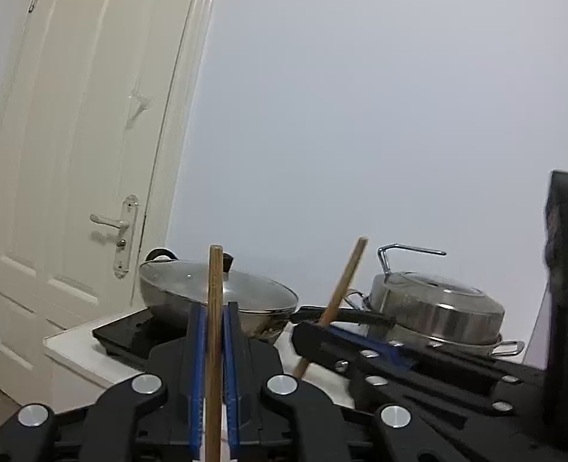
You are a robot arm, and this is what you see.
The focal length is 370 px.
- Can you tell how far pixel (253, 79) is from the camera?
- About 0.935 metres.
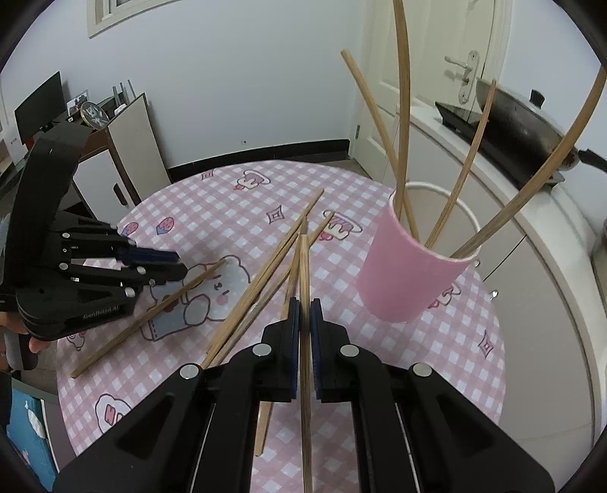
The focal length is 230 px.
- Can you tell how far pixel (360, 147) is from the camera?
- About 1.542 metres.
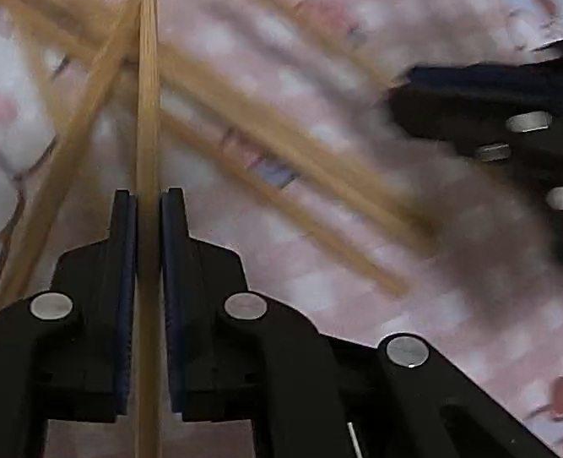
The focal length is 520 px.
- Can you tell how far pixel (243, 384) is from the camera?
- About 0.078 metres.
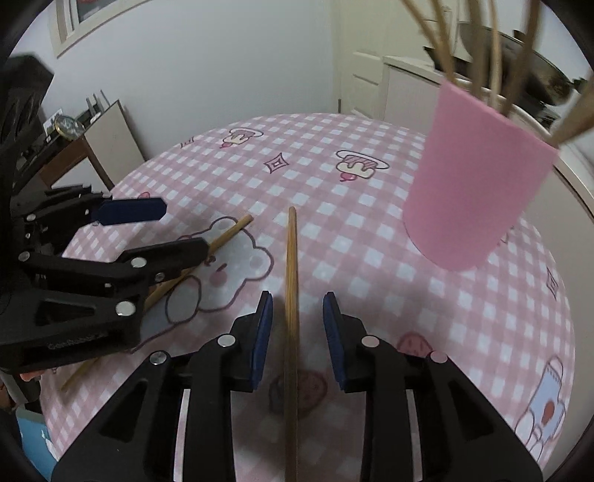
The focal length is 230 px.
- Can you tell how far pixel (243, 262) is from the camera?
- About 0.151 metres.
